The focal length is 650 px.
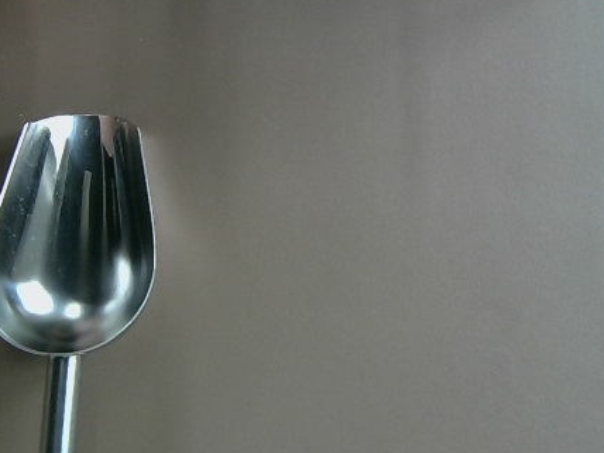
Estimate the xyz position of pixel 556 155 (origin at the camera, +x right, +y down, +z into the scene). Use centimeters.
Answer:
(16.8, -4.6, 42.5)

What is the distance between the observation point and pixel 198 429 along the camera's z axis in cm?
40.9

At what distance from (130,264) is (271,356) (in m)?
0.10

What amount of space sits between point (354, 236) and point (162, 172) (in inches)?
5.07

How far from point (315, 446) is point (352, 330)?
0.241 feet

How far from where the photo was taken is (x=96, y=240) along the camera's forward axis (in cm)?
39.4

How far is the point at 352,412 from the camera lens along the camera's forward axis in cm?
41.3

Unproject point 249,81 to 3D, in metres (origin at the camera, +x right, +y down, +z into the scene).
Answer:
(-0.034, -0.095, 0.420)

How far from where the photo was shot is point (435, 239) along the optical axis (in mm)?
420

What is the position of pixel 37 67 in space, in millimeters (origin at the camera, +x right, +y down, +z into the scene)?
(-170, -102, 415)

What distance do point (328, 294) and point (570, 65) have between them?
8.75 inches

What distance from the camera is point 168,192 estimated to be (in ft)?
1.36

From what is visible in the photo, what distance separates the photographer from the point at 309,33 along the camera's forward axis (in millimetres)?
422

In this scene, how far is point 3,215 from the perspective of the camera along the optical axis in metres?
0.38

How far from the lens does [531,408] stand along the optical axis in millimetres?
418

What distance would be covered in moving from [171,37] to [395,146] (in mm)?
162

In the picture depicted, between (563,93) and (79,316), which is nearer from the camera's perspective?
(79,316)

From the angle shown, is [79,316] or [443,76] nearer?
[79,316]

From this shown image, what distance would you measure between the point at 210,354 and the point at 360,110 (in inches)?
7.15

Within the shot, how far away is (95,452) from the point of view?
0.41 meters
